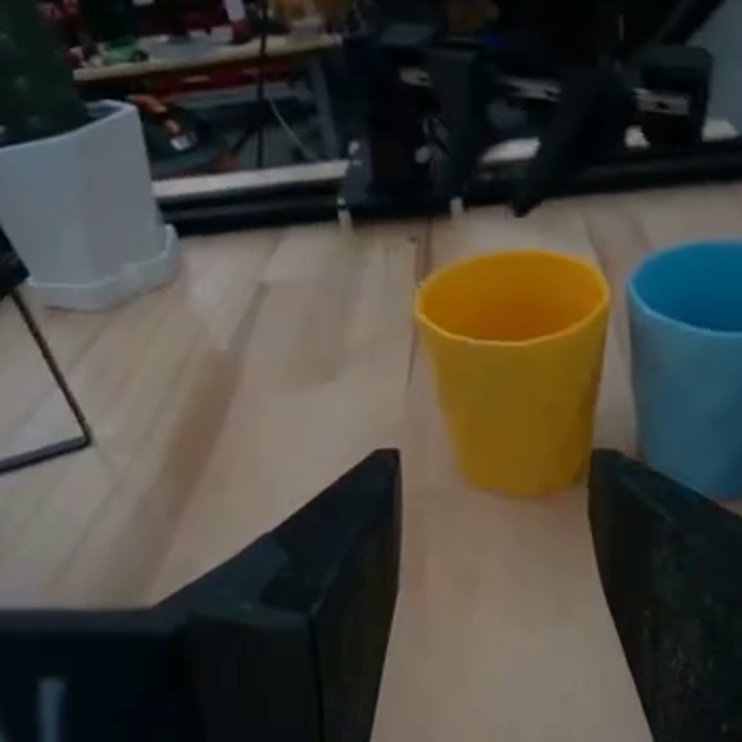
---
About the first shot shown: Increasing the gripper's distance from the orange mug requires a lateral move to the left.
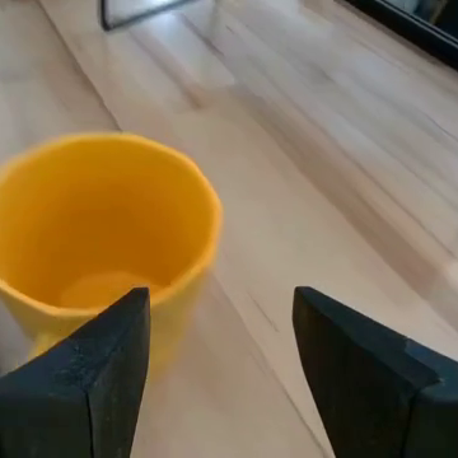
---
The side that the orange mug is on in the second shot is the left.
